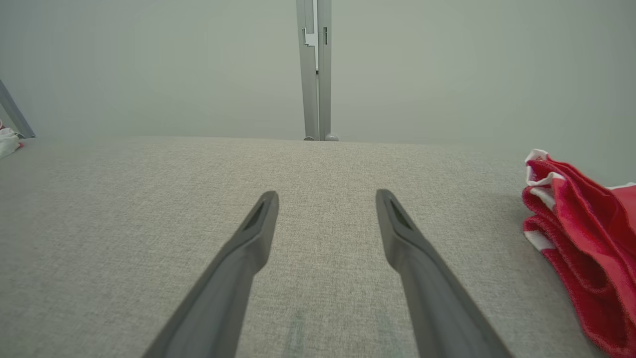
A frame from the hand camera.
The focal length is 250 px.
**Question:** Which lies at a shorter distance from the camera: the surface at (114, 294) or the surface at (418, 141)?
a. the surface at (114, 294)
b. the surface at (418, 141)
**Answer:** a.

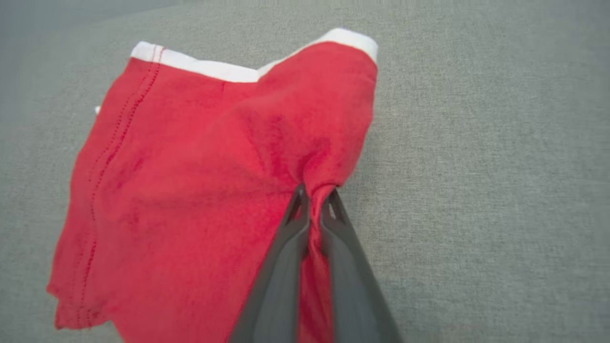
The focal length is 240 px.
**Question:** Which lies at a shorter distance from the camera: the surface at (59, 31) or the surface at (414, 169)?
a. the surface at (59, 31)
b. the surface at (414, 169)
**Answer:** b.

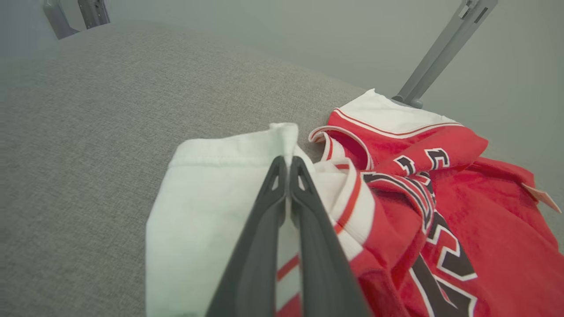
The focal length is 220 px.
**Question:** Which lies at a shorter distance from the camera: the surface at (339, 33) or the surface at (326, 88)?
a. the surface at (339, 33)
b. the surface at (326, 88)
**Answer:** b.

